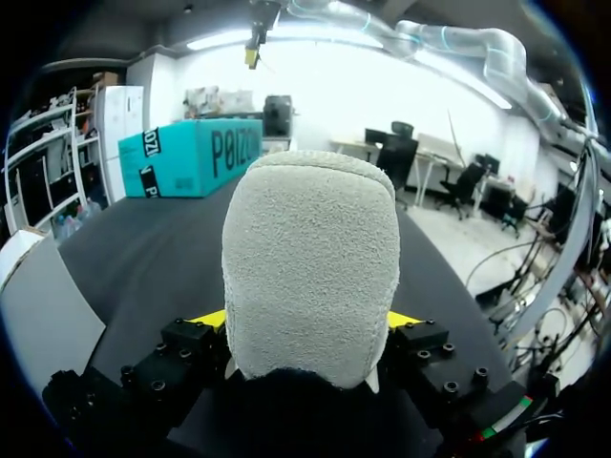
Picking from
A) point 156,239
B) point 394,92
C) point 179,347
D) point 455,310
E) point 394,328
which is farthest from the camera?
point 394,92

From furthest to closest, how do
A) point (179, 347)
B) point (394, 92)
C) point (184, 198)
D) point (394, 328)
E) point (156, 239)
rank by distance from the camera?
point (394, 92)
point (184, 198)
point (156, 239)
point (394, 328)
point (179, 347)

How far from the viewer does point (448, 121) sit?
2563 mm

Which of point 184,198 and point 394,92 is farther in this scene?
point 394,92

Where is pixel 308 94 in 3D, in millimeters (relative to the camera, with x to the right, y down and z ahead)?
(27, -2087, 2486)

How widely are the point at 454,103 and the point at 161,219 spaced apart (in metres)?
4.367

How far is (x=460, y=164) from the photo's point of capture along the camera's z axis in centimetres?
284.8

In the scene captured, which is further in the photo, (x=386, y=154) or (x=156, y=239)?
(x=386, y=154)

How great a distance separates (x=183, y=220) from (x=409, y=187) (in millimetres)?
3690

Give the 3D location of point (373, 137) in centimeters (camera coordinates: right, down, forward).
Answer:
(97.2, -141.4, 258.7)

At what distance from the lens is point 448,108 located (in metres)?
2.436

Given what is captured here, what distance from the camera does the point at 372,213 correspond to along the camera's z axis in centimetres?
5.9

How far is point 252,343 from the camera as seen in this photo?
0.199 feet

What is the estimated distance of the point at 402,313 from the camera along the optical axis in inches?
6.06

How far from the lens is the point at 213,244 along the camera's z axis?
228 mm

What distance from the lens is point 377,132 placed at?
254.6 centimetres

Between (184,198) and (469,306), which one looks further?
(184,198)

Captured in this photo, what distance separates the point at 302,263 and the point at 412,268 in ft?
0.648

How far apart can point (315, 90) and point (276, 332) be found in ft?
10.660

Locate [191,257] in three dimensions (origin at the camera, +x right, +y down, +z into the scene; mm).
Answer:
(-132, 26, 202)

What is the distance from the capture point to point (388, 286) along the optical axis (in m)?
0.060

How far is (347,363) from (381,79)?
3569 mm

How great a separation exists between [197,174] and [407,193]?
340.9 centimetres
